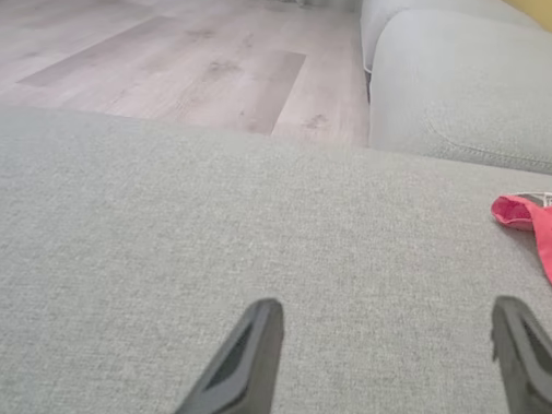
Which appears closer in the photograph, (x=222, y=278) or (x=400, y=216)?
(x=222, y=278)

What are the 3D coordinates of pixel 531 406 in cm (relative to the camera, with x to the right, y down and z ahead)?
(3.9, 3.1, 7.4)

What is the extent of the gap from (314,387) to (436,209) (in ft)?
0.59

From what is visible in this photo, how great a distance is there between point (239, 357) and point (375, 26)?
1820mm

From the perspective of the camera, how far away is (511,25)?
1349mm

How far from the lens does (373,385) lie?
21.2cm

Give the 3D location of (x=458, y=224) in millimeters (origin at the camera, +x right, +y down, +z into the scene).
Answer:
(117, 10, 330)

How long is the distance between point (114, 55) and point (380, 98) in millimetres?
1218

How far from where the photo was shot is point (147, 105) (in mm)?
1615

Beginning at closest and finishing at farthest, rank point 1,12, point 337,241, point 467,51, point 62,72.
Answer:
point 337,241
point 467,51
point 62,72
point 1,12

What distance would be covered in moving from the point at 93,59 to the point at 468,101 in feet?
5.03

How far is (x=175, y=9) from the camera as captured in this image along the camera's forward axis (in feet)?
9.45

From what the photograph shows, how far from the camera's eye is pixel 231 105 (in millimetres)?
1695

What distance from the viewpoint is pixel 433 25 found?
1.24m

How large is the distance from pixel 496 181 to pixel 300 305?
243 mm

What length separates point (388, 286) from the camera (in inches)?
10.54

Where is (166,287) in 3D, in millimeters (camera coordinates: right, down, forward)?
(-50, 39, 265)

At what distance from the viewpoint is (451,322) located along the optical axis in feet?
0.80

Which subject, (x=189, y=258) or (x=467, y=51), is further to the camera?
(x=467, y=51)

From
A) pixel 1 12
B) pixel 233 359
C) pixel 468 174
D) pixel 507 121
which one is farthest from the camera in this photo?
pixel 1 12

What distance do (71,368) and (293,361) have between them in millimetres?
86

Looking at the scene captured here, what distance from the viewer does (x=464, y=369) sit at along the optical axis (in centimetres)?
21.9
